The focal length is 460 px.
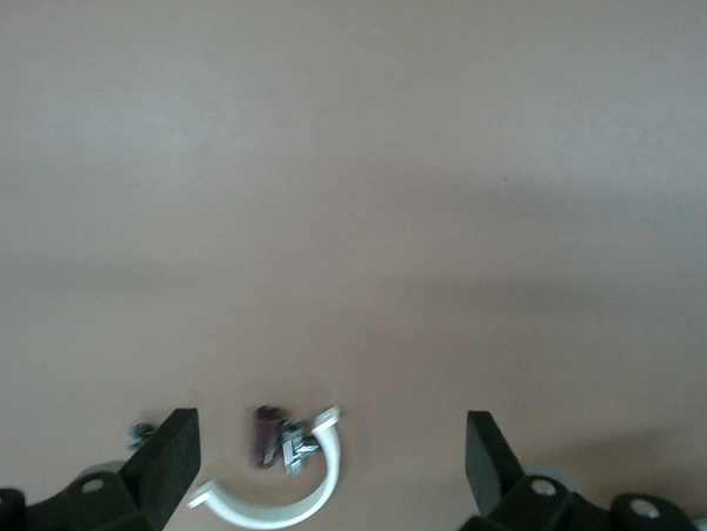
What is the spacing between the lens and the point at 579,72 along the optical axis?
427 millimetres

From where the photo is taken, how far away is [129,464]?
117mm

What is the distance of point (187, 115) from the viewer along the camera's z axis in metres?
0.440

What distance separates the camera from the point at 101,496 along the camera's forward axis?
0.331 feet

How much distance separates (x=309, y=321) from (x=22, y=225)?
31.0 cm

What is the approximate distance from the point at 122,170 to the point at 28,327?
0.674ft

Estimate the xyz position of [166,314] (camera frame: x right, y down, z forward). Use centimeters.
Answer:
(-20.0, 5.3, 48.7)

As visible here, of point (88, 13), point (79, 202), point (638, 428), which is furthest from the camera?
point (638, 428)

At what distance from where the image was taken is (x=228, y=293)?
18.93 inches

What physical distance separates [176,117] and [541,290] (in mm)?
410

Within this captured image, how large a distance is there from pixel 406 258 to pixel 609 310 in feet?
0.744

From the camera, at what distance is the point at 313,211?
1.510ft

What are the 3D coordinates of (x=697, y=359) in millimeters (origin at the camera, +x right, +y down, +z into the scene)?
(381, 104, 493)

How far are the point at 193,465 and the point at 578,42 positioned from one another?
47.1 centimetres

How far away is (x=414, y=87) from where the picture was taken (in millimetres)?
432

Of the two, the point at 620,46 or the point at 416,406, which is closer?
the point at 620,46

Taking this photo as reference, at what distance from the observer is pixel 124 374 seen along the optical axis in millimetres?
503

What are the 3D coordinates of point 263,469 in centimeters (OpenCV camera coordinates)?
(-10.4, 23.7, 52.8)

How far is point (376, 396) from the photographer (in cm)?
50.6

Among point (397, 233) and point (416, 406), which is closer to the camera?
point (397, 233)

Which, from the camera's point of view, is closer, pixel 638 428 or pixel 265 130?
pixel 265 130

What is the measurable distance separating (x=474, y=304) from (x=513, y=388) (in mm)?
110

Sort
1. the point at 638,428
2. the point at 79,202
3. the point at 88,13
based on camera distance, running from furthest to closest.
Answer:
the point at 638,428 > the point at 79,202 > the point at 88,13
